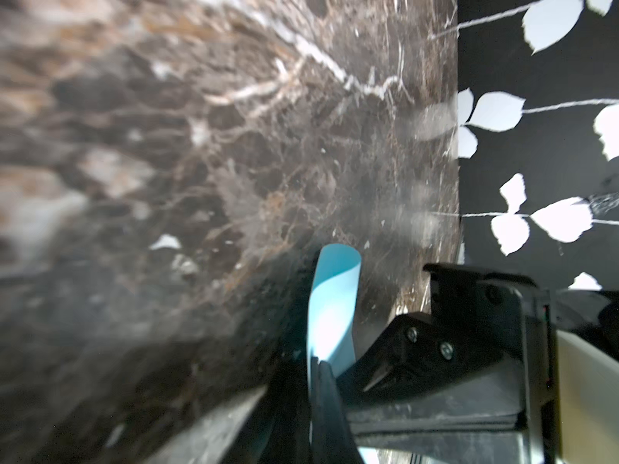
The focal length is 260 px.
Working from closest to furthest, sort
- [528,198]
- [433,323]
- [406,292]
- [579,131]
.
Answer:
1. [433,323]
2. [406,292]
3. [579,131]
4. [528,198]

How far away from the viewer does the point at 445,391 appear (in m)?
0.092

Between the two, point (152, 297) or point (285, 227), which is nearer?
point (152, 297)

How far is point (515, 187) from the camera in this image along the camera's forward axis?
58.5 centimetres

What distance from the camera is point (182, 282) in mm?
61

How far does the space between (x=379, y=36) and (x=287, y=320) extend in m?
0.160

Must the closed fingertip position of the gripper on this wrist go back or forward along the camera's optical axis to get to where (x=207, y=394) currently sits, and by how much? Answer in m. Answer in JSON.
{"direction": "back", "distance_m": 0.029}

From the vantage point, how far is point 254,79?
75 millimetres

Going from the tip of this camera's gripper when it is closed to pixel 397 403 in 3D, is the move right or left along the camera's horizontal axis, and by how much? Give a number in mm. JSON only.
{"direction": "right", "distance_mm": 30}

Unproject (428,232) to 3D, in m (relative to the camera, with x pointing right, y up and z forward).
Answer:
(0.137, 0.000, 0.299)

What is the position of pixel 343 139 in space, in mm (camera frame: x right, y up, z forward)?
(16, 41, 122)

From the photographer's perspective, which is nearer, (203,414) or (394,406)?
(203,414)

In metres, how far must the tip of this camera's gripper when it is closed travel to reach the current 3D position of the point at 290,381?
0.015

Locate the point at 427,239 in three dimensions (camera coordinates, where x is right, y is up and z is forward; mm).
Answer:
(137, -8, 300)

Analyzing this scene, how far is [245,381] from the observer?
0.078 meters

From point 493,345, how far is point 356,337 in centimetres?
6.3

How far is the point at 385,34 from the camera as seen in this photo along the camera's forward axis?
0.532ft

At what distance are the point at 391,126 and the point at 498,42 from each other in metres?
0.520

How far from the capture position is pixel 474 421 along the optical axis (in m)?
0.089

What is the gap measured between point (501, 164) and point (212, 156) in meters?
0.701

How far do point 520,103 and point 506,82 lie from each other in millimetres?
49

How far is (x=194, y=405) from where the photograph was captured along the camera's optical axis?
6.5cm

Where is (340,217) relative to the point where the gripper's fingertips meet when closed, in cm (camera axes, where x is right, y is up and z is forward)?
(1.3, 5.5, 2.6)

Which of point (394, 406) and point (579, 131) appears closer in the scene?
point (394, 406)

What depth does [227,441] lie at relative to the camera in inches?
2.91

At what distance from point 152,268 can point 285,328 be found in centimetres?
5.1

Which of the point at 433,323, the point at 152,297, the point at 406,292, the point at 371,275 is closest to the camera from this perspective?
the point at 152,297
